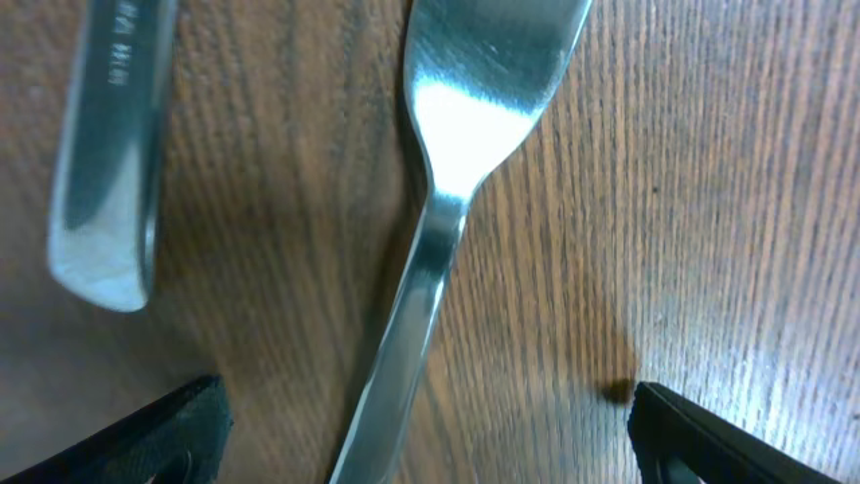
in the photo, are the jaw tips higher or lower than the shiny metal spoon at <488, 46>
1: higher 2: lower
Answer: 2
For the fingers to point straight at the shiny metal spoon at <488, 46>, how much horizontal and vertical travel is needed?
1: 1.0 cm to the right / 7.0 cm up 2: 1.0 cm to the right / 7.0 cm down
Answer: 1
